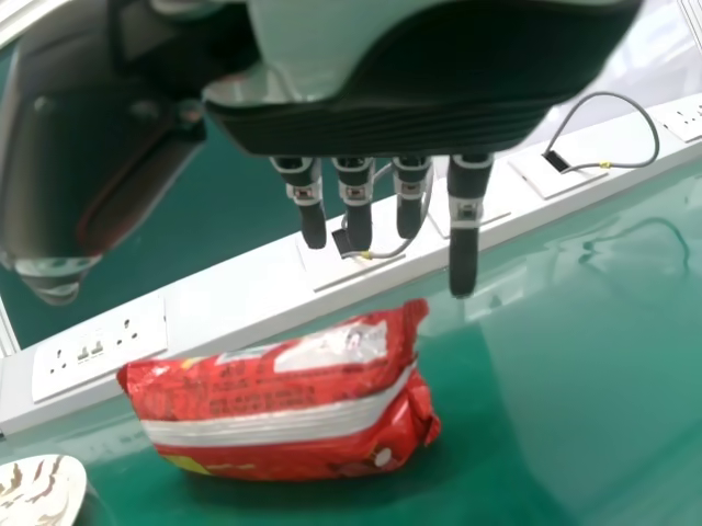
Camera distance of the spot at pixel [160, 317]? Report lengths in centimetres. 41.4 centimetres
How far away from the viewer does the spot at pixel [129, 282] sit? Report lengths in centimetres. 48.9 centimetres
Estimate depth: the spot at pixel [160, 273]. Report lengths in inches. 19.3 inches
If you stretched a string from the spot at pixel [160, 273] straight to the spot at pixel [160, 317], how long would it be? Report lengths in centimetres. 9.9 centimetres
